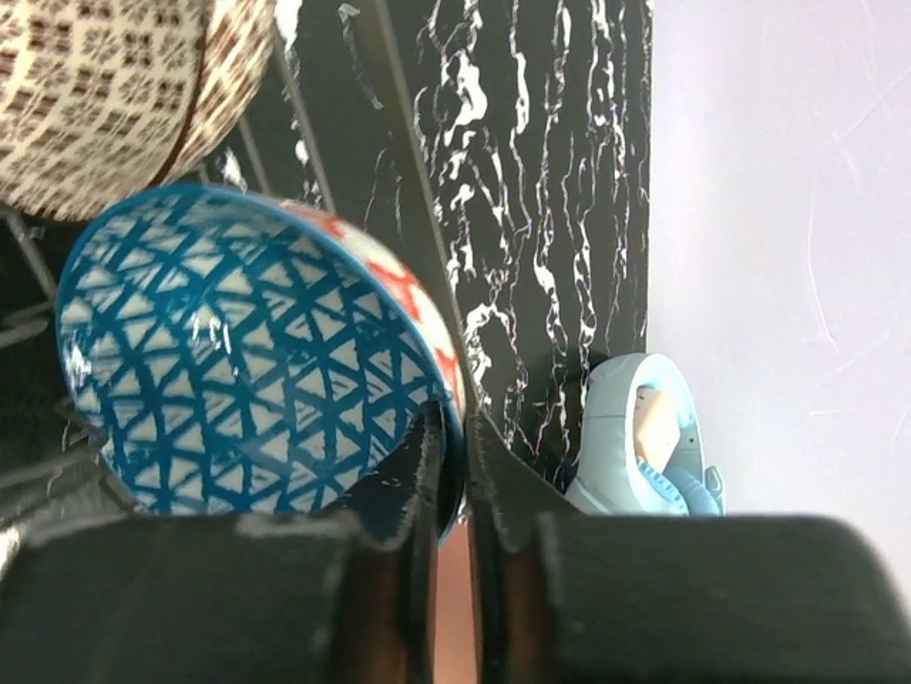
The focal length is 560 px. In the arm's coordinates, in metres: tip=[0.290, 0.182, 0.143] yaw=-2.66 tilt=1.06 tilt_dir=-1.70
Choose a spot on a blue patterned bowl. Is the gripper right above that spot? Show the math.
Blue patterned bowl: at (242, 371)
Where the gripper would land: (359, 402)
Error right in the picture ~ -0.024 m
Error up in the picture ~ 0.010 m
Picture right, in the arm's axes = (cos(yaw), sin(yaw)) = (cos(-2.66), sin(-2.66)) = (-0.886, -0.463)
Picture up, in the arm's axes = (-sin(yaw), cos(yaw)) = (0.463, -0.886)
Move = error right * picture right + error up * picture up = -0.024 * (-0.886, -0.463) + 0.010 * (0.463, -0.886) = (0.026, 0.002) m
Goal = tip + move = (0.290, 0.182) + (0.026, 0.002) = (0.316, 0.184) m
Distance to move = sqrt(0.026**2 + 0.002**2) = 0.026 m
Lined up (within 0.02 m)? 0.026 >= 0.02, so no
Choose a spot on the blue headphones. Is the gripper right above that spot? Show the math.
Blue headphones: at (641, 428)
Where the gripper would land: (359, 402)
Error right in the picture ~ 0.308 m
Error up in the picture ~ -0.066 m
Picture right, in the arm's axes = (cos(yaw), sin(yaw)) = (cos(-2.66), sin(-2.66)) = (-0.886, -0.463)
Picture up, in the arm's axes = (-sin(yaw), cos(yaw)) = (0.463, -0.886)
Move = error right * picture right + error up * picture up = 0.308 * (-0.886, -0.463) + (-0.066) * (0.463, -0.886) = (-0.303, -0.084) m
Goal = tip + move = (0.290, 0.182) + (-0.303, -0.084) = (-0.013, 0.098) m
Distance to move = sqrt((-0.303)**2 + (-0.084)**2) = 0.314 m
Lined up (within 0.02 m)? 0.314 >= 0.02, so no
